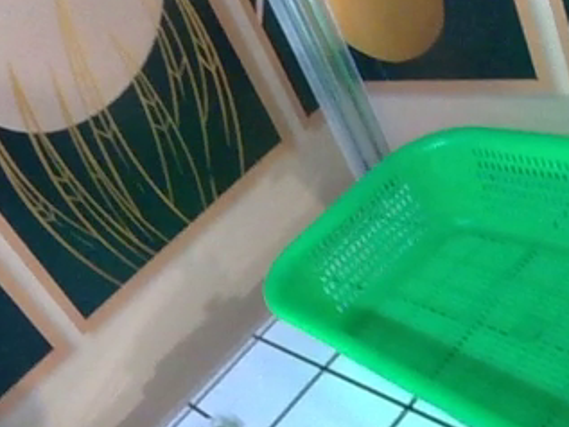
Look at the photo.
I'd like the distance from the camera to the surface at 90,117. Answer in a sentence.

The surface at 90,117 has a depth from the camera of 681 mm.

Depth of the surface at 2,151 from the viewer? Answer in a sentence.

The z-distance from the camera to the surface at 2,151 is 629 mm.

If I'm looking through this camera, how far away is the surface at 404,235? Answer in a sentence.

The z-distance from the camera to the surface at 404,235 is 731 mm.

